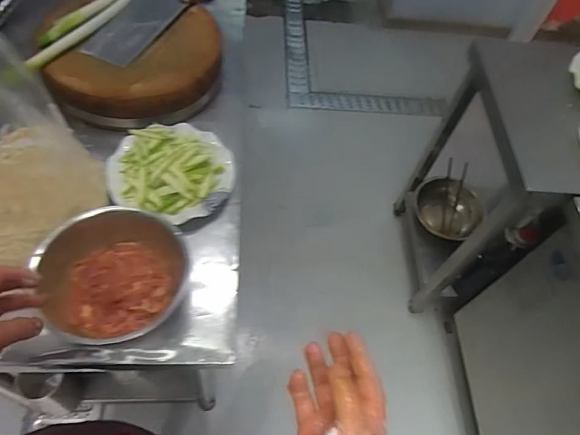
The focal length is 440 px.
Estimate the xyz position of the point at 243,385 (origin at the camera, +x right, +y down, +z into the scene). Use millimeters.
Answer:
(-155, 562, 1474)

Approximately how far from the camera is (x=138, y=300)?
66.5cm

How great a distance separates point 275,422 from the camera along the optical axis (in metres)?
1.41

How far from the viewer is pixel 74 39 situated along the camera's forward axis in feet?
2.86

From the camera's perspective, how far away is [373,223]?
1.80m

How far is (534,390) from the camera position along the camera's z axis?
4.738ft

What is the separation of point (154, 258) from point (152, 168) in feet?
0.53

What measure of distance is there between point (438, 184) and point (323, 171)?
0.47 metres

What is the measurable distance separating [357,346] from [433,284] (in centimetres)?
106.2

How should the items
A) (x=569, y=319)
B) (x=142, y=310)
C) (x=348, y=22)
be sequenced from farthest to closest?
1. (x=348, y=22)
2. (x=569, y=319)
3. (x=142, y=310)

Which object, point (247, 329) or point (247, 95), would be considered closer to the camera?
point (247, 329)

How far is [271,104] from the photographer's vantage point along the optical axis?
2073 mm

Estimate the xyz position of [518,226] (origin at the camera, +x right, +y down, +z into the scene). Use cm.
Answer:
(63.5, 2.6, 123.0)

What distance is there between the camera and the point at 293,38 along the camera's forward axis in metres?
2.39

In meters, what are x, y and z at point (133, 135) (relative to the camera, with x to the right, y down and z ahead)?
(-0.297, -0.156, 0.839)

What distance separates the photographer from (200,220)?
0.78 metres

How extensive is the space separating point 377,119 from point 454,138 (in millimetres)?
572

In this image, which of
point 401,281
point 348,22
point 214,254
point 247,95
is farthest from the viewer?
point 348,22

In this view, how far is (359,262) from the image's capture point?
171.5 cm

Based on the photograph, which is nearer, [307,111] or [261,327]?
[261,327]

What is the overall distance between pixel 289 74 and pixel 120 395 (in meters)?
1.66

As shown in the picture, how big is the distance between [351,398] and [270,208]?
131.2cm
